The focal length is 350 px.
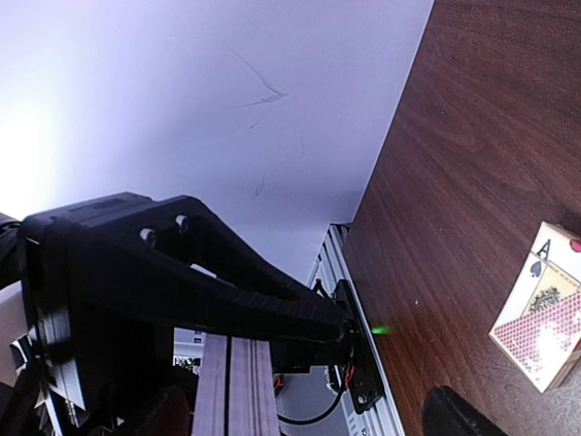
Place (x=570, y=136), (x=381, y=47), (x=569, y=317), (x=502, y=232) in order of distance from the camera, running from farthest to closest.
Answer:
(x=381, y=47) → (x=502, y=232) → (x=570, y=136) → (x=569, y=317)

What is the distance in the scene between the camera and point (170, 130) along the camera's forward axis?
0.483m

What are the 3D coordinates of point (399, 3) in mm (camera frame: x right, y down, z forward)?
(140, -280, 382)

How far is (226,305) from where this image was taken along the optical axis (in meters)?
0.089

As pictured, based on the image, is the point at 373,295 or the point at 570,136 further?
the point at 373,295

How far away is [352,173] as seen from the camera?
0.550 m

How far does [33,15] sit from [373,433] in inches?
28.41

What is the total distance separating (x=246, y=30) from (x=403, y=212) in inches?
11.93

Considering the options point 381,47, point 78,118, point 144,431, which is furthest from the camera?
point 78,118

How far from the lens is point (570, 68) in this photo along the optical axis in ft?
0.580

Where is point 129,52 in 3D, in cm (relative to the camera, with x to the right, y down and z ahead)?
(-22.0, -22.5, 40.4)

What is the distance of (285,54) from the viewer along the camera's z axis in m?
0.428

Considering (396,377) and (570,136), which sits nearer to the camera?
(570,136)

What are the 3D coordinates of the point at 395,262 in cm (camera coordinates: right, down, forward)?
(12.4, 5.2, 40.1)

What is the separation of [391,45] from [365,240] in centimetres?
27.4

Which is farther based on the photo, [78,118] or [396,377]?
[78,118]

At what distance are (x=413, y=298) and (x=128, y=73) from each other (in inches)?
18.26

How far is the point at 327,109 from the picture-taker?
48.0 cm

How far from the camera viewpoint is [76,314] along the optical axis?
88 millimetres

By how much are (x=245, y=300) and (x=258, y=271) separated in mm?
27

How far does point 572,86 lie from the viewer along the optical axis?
17.7cm

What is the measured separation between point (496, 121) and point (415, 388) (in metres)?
0.272

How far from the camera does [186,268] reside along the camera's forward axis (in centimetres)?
9.1
